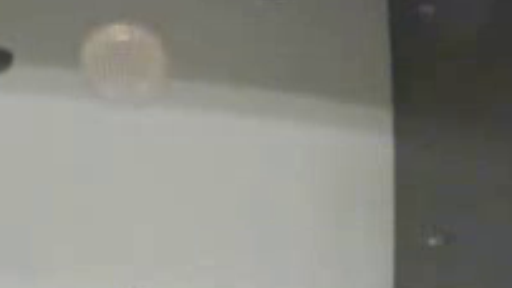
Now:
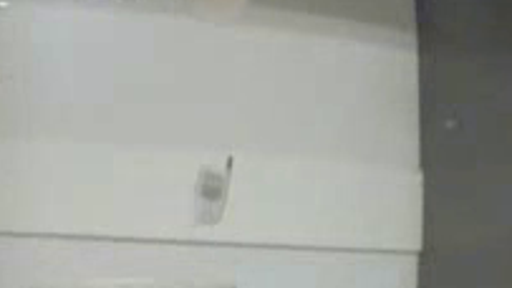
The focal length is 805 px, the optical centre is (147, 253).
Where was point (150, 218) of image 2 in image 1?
out of view
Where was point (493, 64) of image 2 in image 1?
[494, 161]
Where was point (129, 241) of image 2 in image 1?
out of view
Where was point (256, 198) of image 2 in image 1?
out of view
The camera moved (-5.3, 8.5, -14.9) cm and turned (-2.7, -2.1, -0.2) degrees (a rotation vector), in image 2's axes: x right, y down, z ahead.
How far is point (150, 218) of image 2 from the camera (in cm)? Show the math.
In image 1: out of view, so can't triangulate
Depth ≈ 59.4 cm
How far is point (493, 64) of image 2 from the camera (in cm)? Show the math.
In image 1: (494, 161)
Lens distortion: too large to triangulate
Depth ≈ 55.1 cm
